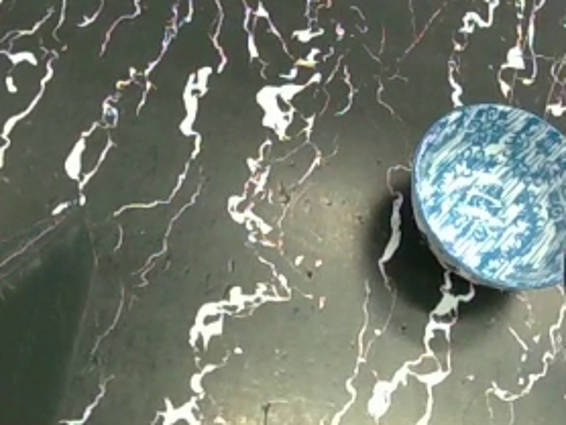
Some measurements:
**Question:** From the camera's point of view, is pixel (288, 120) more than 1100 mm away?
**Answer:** nope

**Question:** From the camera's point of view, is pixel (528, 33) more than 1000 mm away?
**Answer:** nope

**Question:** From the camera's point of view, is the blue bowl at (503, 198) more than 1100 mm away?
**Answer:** nope

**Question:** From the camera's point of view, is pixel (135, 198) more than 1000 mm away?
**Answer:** nope

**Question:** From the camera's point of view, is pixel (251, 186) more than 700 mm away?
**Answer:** nope

